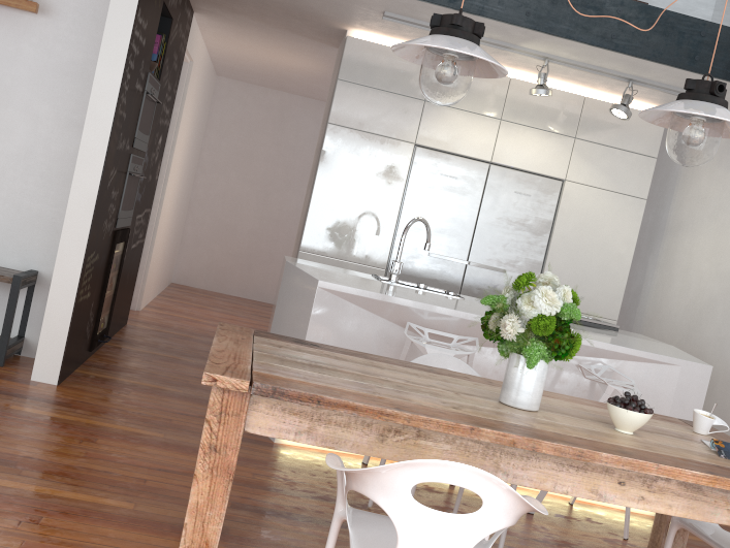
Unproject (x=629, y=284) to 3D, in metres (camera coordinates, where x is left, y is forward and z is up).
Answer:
(-2.11, 7.30, -0.08)

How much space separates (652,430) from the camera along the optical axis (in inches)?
121

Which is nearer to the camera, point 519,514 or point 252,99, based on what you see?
point 519,514

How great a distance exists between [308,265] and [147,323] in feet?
9.64

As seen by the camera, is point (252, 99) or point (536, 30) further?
point (252, 99)

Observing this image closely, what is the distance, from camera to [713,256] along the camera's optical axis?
239 inches

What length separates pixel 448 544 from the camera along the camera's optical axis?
7.12 ft

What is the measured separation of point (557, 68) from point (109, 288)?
3.30 meters

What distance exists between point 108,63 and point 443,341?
7.39 ft

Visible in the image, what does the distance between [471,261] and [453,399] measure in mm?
3874

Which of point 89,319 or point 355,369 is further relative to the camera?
point 89,319

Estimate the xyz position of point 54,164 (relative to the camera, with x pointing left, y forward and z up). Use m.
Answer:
(1.79, 5.28, 0.63)

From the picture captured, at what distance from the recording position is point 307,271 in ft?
15.6

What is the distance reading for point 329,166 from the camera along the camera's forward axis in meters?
6.42

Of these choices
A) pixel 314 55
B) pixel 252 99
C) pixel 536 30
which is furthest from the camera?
pixel 252 99

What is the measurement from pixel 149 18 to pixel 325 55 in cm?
276

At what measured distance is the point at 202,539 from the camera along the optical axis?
2.42 m

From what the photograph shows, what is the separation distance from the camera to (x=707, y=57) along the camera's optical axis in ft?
17.7

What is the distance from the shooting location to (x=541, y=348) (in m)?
2.83

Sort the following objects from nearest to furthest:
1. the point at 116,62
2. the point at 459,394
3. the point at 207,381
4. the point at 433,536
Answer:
the point at 433,536
the point at 207,381
the point at 459,394
the point at 116,62

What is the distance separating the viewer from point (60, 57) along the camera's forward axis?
5233 millimetres

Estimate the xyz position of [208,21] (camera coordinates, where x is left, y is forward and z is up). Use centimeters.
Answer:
(127, 740, 204)

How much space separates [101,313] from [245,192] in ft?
17.6
